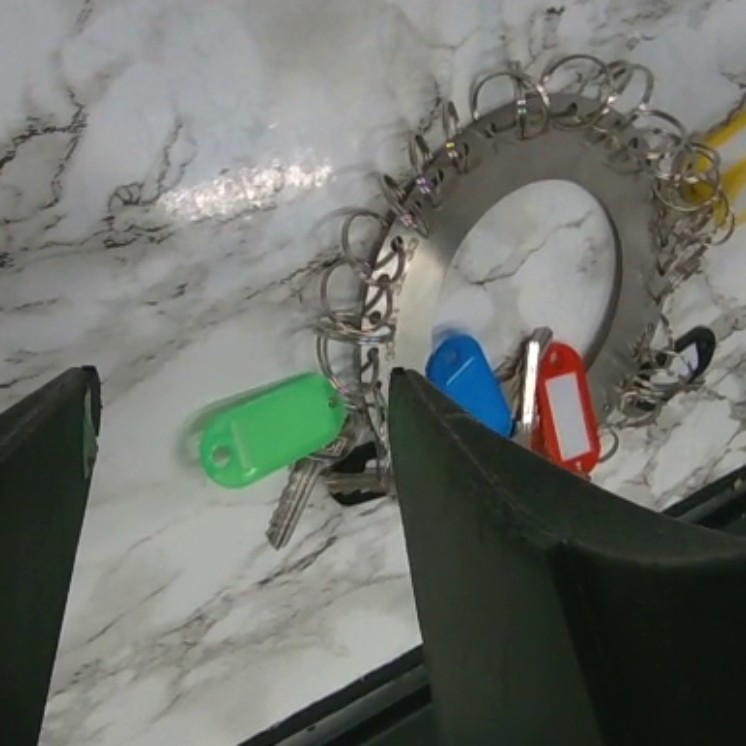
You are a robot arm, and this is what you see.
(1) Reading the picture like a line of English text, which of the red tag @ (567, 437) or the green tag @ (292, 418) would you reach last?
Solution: the red tag
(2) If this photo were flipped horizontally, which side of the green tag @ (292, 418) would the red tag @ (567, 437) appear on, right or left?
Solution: left
